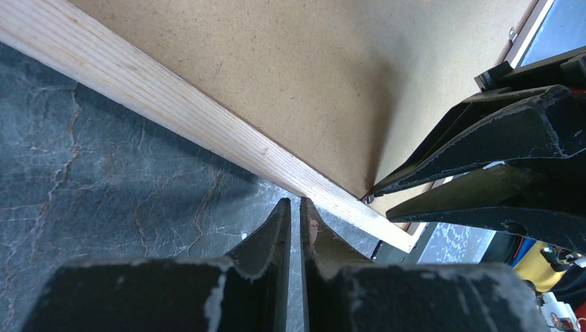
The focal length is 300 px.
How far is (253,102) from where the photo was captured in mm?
119

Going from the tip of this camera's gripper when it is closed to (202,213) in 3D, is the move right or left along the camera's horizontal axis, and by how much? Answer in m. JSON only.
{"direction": "left", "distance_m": 0.041}

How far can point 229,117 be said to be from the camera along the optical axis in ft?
0.341

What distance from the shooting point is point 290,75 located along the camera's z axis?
4.96 inches

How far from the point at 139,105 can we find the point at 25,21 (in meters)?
0.028

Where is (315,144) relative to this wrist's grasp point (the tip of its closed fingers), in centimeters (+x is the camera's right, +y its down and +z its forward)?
(1.1, -3.0, 0.3)

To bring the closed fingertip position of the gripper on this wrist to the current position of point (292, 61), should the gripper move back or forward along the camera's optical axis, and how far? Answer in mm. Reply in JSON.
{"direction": "back", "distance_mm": 25}

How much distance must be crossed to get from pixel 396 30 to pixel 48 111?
0.158m

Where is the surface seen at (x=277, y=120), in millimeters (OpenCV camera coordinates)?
(-9, -20, 130)

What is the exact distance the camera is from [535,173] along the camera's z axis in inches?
5.62

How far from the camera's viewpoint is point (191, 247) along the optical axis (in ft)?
0.452

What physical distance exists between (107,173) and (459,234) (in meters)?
0.479

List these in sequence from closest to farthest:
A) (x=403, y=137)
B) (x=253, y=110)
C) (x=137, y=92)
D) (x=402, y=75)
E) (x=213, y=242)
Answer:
(x=137, y=92) → (x=253, y=110) → (x=213, y=242) → (x=402, y=75) → (x=403, y=137)

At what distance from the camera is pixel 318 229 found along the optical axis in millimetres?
100

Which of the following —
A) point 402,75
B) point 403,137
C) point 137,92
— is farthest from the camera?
point 403,137

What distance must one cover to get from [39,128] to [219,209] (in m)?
0.073

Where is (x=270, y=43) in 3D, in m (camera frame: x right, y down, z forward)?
(-0.010, -0.047, 0.114)

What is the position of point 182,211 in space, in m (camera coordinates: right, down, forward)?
(-0.049, 0.019, 0.127)

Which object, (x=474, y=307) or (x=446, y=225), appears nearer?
(x=474, y=307)

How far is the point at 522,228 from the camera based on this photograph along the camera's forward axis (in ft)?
0.437

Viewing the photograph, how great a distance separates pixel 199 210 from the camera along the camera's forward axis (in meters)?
0.133

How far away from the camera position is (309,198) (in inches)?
5.58

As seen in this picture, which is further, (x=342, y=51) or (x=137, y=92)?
(x=342, y=51)

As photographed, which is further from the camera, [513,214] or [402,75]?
[402,75]

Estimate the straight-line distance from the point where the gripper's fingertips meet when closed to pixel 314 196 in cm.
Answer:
1.1

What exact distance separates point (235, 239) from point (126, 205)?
0.192 feet

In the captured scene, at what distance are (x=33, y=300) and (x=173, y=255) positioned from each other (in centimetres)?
4.7
